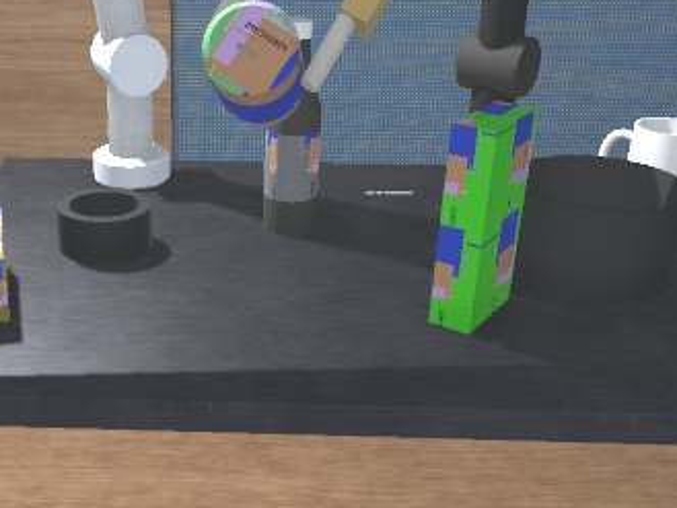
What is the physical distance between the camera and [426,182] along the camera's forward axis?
1334mm

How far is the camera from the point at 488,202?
904 mm

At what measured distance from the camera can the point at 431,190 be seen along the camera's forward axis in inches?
51.42

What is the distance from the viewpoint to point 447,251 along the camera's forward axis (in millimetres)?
936

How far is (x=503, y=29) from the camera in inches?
43.48

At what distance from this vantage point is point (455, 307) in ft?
3.12

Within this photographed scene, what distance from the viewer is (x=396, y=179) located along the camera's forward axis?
1.33 m

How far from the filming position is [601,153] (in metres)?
1.27

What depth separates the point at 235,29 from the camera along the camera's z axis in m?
0.73
